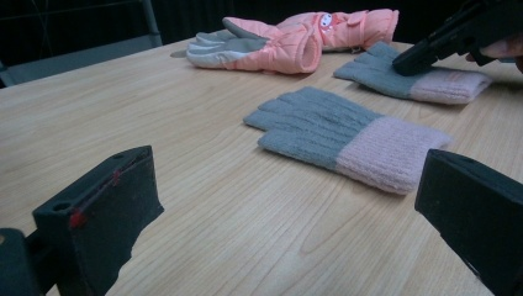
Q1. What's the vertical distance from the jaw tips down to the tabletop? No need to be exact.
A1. ~59 millimetres

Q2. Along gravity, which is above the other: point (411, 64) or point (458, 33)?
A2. point (458, 33)

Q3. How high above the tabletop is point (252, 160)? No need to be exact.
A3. ~0 millimetres

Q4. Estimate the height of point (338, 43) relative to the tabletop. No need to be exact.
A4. ~17 millimetres

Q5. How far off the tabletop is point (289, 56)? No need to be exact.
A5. ~31 millimetres

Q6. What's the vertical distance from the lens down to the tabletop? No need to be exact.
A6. ~130 millimetres

